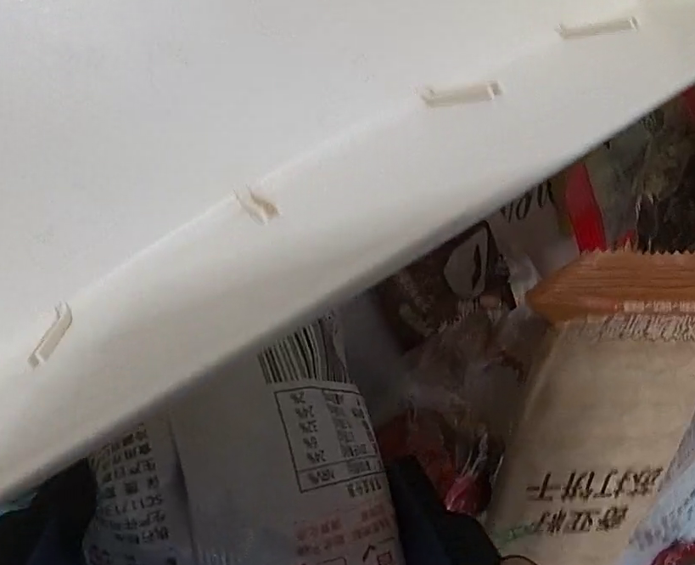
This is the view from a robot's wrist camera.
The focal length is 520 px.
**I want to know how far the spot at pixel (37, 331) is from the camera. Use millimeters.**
Depth: 100 millimeters.

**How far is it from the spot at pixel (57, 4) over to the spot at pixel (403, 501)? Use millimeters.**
128 millimeters or so.

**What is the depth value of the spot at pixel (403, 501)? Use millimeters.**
Roughly 100 millimeters from the viewpoint.

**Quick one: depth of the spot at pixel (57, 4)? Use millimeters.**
Depth: 88 millimeters.

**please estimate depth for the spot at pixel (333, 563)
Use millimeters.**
Somewhere near 92 millimeters.

